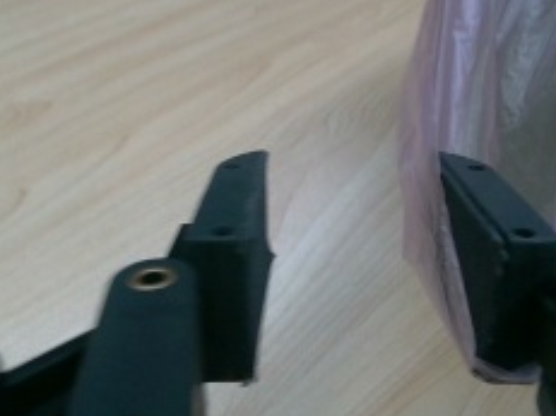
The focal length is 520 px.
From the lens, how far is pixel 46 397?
68mm

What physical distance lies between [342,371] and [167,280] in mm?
167

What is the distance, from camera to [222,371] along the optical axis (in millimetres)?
86

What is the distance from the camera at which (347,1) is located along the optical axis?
421mm

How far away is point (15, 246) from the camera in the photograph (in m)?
0.267

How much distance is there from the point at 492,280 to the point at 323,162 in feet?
0.750

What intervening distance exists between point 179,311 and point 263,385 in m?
0.165

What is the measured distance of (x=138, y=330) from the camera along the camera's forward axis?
6.4 centimetres

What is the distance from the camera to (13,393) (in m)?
0.066

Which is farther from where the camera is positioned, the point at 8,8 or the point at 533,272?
the point at 8,8

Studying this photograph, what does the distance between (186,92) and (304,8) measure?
0.448 feet

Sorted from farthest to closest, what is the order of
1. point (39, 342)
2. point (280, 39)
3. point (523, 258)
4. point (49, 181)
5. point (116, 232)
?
point (280, 39) > point (49, 181) > point (116, 232) > point (39, 342) > point (523, 258)

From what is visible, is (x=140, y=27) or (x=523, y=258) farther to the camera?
(x=140, y=27)

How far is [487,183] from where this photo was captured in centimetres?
9.1

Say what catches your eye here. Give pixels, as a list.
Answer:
- bag (542, 20)

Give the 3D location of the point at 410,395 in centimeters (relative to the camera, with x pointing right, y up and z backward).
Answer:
(5.6, -7.8, -21.7)

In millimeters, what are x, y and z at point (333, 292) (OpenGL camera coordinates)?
(27, -40, -248)

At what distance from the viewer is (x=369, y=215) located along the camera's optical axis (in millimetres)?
277
